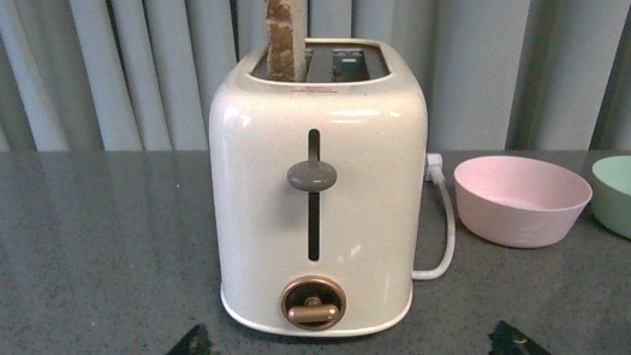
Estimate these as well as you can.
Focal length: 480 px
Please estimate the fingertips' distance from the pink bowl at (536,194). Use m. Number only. 0.442
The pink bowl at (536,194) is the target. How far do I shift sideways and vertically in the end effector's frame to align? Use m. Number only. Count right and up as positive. (0.230, -0.139)
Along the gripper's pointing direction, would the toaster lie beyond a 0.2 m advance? No
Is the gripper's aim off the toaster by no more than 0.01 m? No
